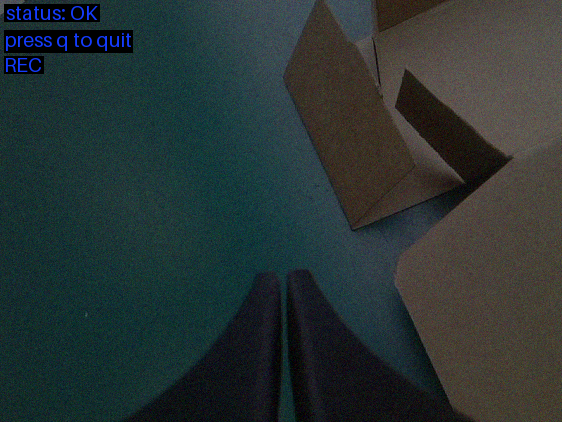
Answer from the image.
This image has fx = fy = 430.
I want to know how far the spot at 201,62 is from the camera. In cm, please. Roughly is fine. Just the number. 50
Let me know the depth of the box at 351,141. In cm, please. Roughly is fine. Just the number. 37
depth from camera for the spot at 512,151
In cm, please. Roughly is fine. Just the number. 37
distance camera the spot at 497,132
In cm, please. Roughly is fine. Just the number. 38
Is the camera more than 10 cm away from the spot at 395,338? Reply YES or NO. YES.
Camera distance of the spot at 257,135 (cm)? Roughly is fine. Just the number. 45
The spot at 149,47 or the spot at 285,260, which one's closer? spot at 285,260
